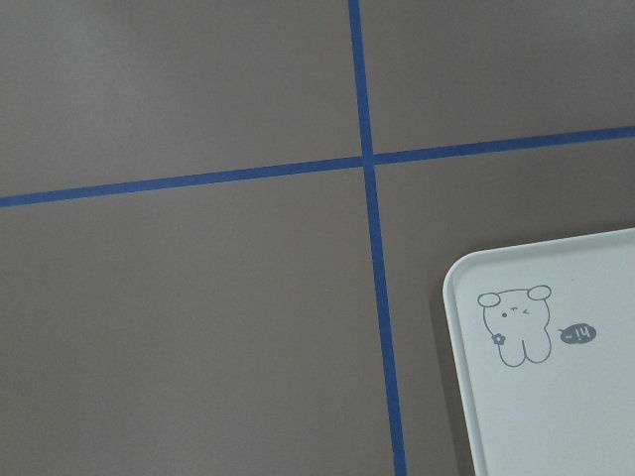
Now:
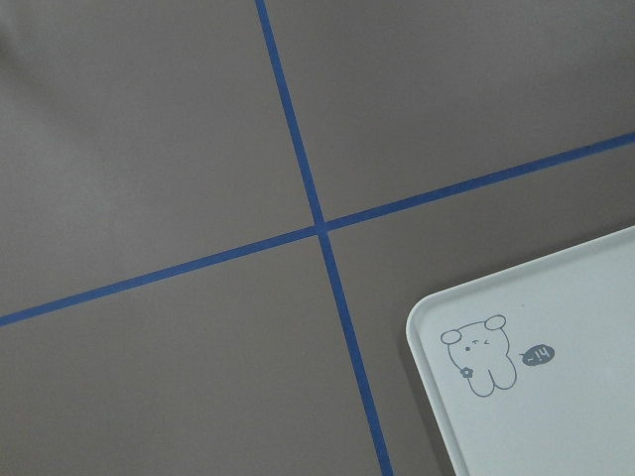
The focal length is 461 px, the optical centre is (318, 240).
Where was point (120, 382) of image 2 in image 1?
[125, 287]
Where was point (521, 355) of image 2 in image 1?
[560, 331]
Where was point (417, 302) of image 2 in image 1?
[461, 257]
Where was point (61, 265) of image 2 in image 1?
[75, 152]
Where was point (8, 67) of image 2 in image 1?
out of view
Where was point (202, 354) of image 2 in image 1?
[218, 273]
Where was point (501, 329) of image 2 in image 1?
[544, 301]
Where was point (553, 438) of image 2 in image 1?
[576, 421]
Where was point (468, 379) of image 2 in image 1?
[499, 346]
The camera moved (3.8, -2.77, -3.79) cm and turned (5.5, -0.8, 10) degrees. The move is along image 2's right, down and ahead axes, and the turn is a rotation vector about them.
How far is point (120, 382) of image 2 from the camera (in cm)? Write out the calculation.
Match in image 1: (125, 287)
Lens distortion: small
Corrected for the turn = (125, 287) rotated by (-5.5, 0.8, -10) degrees = (144, 365)
Parallax in x = 144 - 120 = 24 px
Pixels from centre = 144 - 318 = -174 px
Depth = (focal length * move right - pixels from centre * move ahead) / parallax = (461 * 3.8 - (-174) * (-3.79)) / 24 = (1751.8 - 659.46) / 24 = 1092.34 / 24 = 45.5 cm
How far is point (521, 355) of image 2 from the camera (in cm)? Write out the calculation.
Match in image 1: (560, 331)
Lens distortion: small
Corrected for the turn = (560, 331) rotated by (-5.5, 0.8, -10) degrees = (589, 333)
Parallax in x = 589 - 521 = 68 px
Pixels from centre = 589 - 318 = 271 px
Depth = (focal length * move right - pixels from centre * move ahead) / parallax = (461 * 3.8 - 271 * (-3.79)) / 68 = (1751.8 - (-1027.09)) / 68 = 2778.89 / 68 = 40.9 cm
